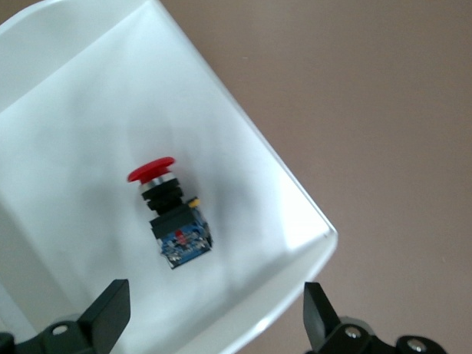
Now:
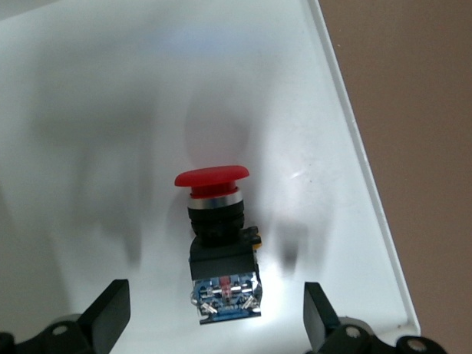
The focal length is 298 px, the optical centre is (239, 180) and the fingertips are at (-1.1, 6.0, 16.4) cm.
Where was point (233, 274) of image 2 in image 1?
[182, 227]
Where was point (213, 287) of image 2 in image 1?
[172, 240]
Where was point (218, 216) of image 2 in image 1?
[160, 191]
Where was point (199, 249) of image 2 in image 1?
[155, 218]
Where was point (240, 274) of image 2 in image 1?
[187, 225]
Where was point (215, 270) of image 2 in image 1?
[169, 228]
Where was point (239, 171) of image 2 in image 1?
[167, 160]
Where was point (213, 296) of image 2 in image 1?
[174, 246]
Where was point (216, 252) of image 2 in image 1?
[166, 215]
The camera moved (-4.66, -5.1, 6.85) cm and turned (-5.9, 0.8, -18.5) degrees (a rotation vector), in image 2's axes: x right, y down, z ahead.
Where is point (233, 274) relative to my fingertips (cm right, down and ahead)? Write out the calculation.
In image 1: (182, 227)
Lens distortion: small
With the camera's turn undone = (182, 227) rotated by (5.9, -0.8, 18.5) degrees = (171, 176)
Disparity in y = 176 − 274 = -98 px
Pixels from centre = 176 − 180 = -4 px
Depth = (focal length × move down − pixels from centre × move ahead) / disparity = (298 × (-5.1) − (-4) × 6.85) / (-98) = (-1519.8 − (-27.4)) / (-98) = -1492.4 / (-98) = 15.2 cm
Right of the camera = (x − centre x) × depth / focal length = (233 − 239) × 15.2 / 298 = -0.3 cm
Down from the camera = (y − centre y) × depth / focal length = (274 − 180) × 15.2 / 298 = 4.8 cm
From the fingertips = (right, down, depth) − fingertips = (-0.3, 4.8, 15.2) − (-1.1, 6.0, 16.4) = (0.8, -1.2, -1.2) cm
Would closing now pinch that exact spot? maybe
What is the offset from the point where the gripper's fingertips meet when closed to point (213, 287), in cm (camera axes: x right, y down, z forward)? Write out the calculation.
In image 1: (172, 240)
Lens distortion: small
With the camera's turn undone = (172, 240) rotated by (5.9, -0.8, 18.5) degrees = (158, 185)
Disparity in y = 185 − 287 = -102 px
Pixels from centre = 185 − 180 = 5 px
Depth = (focal length × move down − pixels from centre × move ahead) / disparity = (298 × (-5.1) − 5 × 6.85) / (-102) = (-1519.8 − 34.25) / (-102) = -1554.05 / (-102) = 15.2 cm
Right of the camera = (x − centre x) × depth / focal length = (213 − 239) × 15.2 / 298 = -1.3 cm
Down from the camera = (y − centre y) × depth / focal length = (287 − 180) × 15.2 / 298 = 5.5 cm
From the fingertips = (right, down, depth) − fingertips = (-1.3, 5.5, 15.2) − (-1.1, 6.0, 16.4) = (-0.2, -0.5, -1.2) cm
Would closing now pinch that exact spot? yes
